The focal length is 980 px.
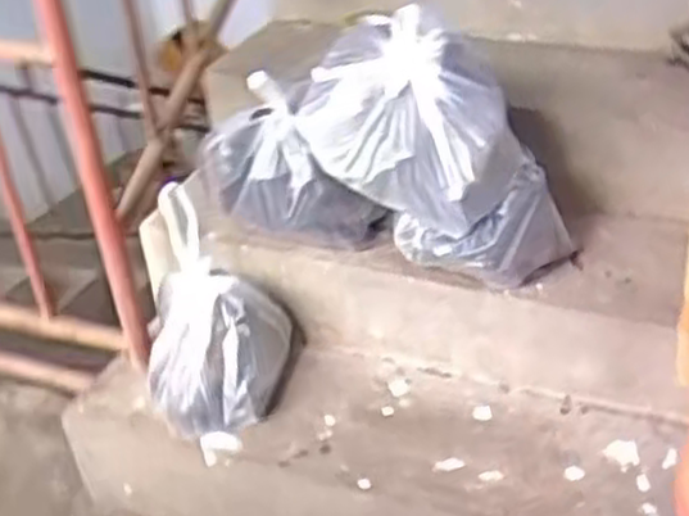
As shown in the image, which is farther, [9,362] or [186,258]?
[9,362]

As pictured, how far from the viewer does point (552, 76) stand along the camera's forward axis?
5.281 ft

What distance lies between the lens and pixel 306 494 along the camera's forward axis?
4.759 feet

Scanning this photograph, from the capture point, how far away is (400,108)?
143.2cm

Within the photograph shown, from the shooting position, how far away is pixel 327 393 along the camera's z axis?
1.578 meters

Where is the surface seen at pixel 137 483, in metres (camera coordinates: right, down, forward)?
(-0.335, 0.366, 1.614)

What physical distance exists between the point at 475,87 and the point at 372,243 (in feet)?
1.109

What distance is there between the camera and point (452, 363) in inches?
63.10

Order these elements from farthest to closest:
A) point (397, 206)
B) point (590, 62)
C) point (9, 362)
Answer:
point (9, 362) > point (590, 62) > point (397, 206)

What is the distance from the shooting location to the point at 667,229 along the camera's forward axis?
1.513 metres

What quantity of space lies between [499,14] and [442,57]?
546 millimetres

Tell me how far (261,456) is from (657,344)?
2.024ft

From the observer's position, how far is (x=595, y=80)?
1.619 m

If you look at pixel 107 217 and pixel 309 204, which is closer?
pixel 309 204

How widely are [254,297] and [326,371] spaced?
0.188 meters

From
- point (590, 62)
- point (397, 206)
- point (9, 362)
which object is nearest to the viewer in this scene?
point (397, 206)

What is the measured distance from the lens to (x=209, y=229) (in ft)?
5.379

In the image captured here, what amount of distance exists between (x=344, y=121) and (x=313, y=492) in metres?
0.547

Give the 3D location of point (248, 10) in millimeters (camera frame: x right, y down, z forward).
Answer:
(-201, -518, 2068)

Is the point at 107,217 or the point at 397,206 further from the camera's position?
the point at 107,217

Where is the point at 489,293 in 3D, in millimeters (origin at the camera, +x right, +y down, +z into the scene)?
(220, 54, 1475)

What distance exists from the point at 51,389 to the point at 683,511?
142.4 cm

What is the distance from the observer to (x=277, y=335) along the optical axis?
5.215ft
